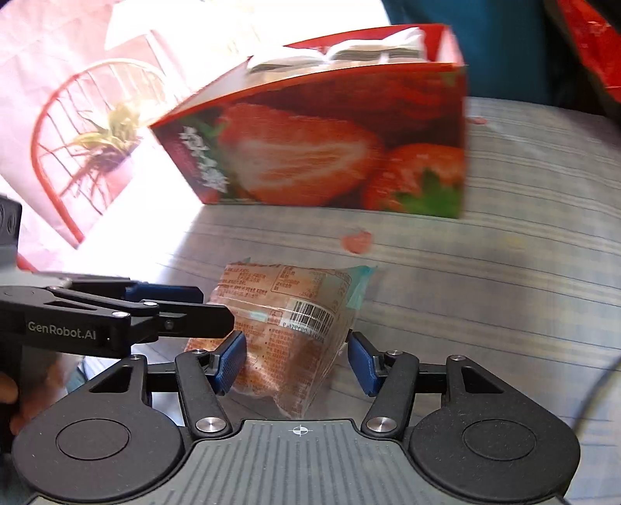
The distance between the lens and the point at 380,79 is 15 centimetres.
The distance from the point at 441,458 to the point at 323,85 is 21 centimetres.
The camera is separated from the point at 323,85 by 17 centimetres.
The point at 478,53 has a depth from the camera of 29 centimetres.
